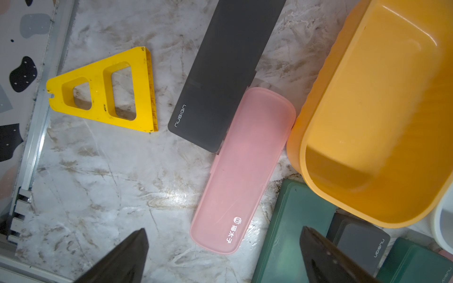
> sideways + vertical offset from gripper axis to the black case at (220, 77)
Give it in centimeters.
0.4 cm left, then 7.2 cm up
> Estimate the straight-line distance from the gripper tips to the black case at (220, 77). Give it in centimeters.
15.6 cm
